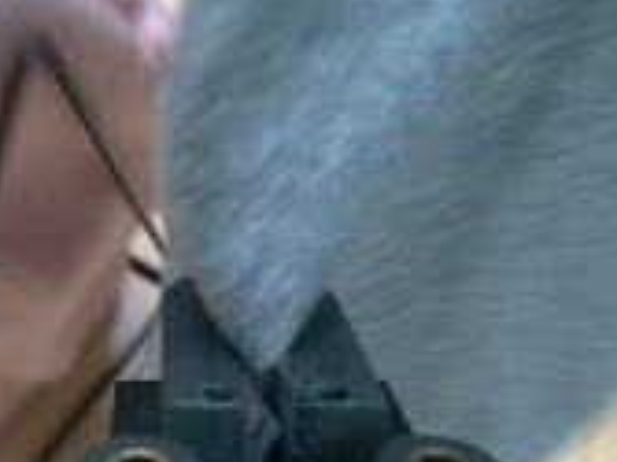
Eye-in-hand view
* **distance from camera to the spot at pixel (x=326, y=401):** 8.1 cm
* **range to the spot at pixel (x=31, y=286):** 18.7 cm
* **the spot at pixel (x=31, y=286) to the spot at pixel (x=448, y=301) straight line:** 9.7 cm
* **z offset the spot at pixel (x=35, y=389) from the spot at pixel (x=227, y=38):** 19.0 cm
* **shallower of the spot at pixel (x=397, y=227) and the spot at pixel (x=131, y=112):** the spot at pixel (x=397, y=227)
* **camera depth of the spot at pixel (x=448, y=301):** 16.0 cm
